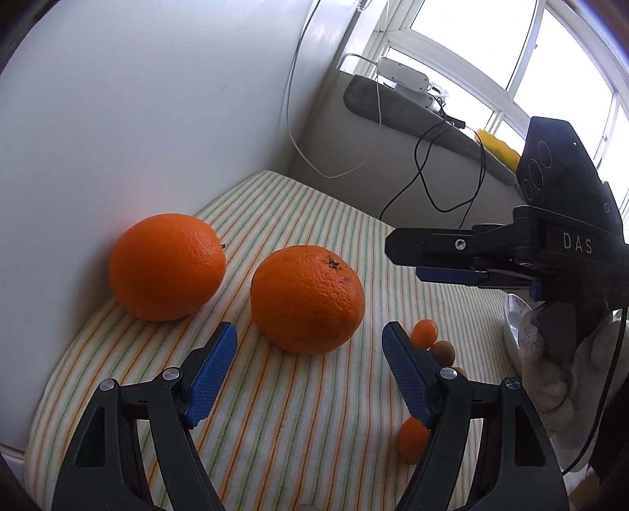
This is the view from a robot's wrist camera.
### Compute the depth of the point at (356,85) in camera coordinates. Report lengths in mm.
It's roughly 379mm from the lens.

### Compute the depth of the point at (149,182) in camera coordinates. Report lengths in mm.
It's roughly 127mm from the lens.

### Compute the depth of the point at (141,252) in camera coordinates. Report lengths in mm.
It's roughly 102mm from the lens.

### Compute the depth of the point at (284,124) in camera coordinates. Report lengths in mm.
It's roughly 323mm from the lens.

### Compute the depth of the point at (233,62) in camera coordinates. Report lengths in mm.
It's roughly 134mm from the lens.

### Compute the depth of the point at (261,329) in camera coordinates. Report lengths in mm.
It's roughly 141mm from the lens.

